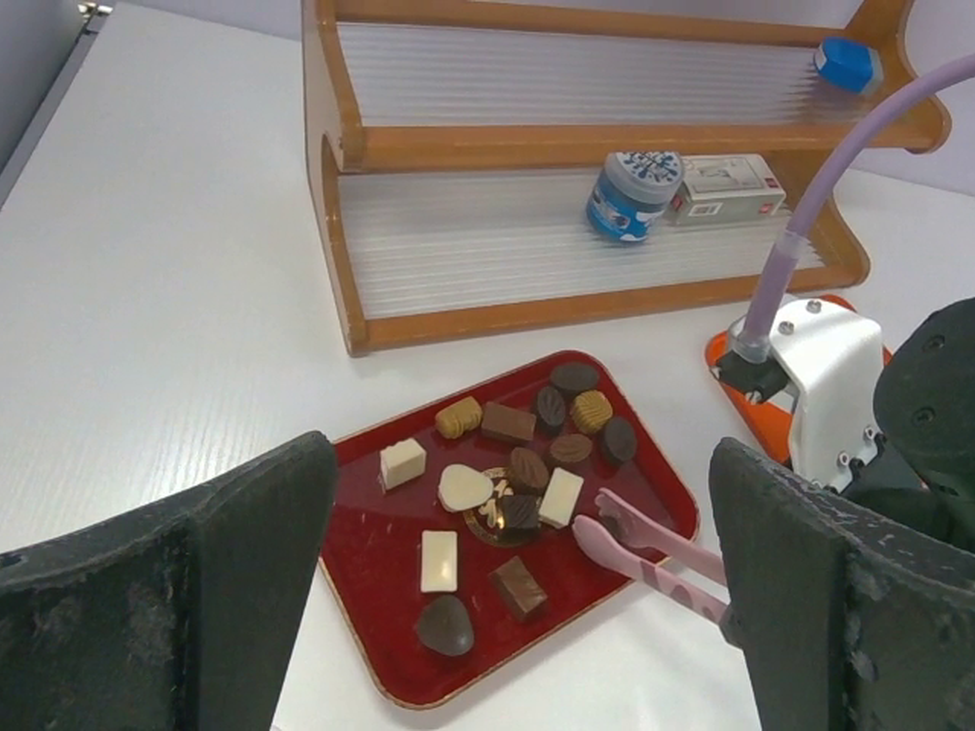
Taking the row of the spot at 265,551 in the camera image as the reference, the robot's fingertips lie above it.
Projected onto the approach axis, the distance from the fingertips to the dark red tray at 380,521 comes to 10 centimetres.
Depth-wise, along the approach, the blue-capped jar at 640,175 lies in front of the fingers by 37 centimetres.
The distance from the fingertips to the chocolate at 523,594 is 28 centimetres.
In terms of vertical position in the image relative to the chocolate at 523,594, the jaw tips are further up.
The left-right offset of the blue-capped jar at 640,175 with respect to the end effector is 8 centimetres to the right.
